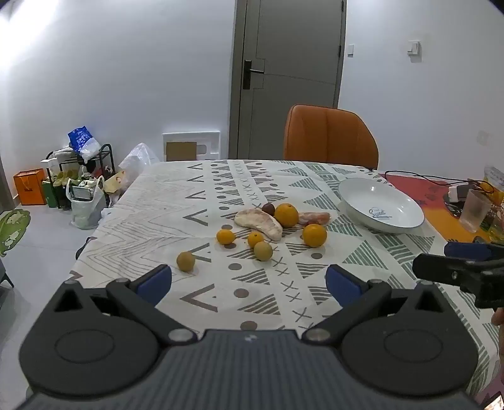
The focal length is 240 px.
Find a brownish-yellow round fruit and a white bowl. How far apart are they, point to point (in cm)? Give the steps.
Brownish-yellow round fruit: at (314, 232), depth ≈ 35.0 cm
White bowl: at (378, 205), depth ≈ 48.8 cm
Difference in the image plane ≈ 20.6 cm
Depth difference = 48.8 - 35.0 = 13.8 cm
Straight-line distance = sqrt(difference in the image plane^2 + depth difference^2) = sqrt(20.6^2 + 13.8^2) = 24.8 cm
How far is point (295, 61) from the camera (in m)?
1.547
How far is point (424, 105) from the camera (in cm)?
86.4
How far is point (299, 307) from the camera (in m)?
0.261
